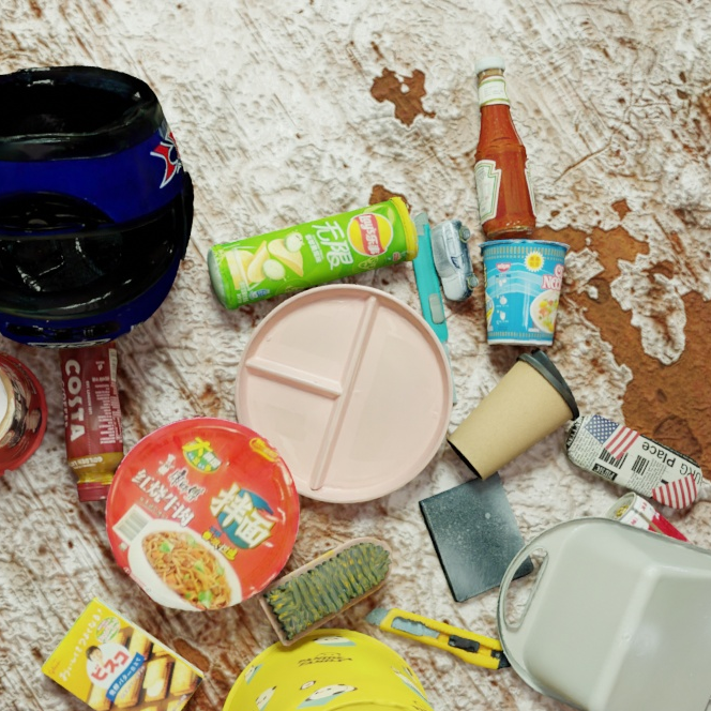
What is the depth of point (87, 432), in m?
0.976
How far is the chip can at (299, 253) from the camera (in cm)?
105.0
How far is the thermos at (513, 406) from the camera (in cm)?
106.0
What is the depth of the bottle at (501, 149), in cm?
110.4
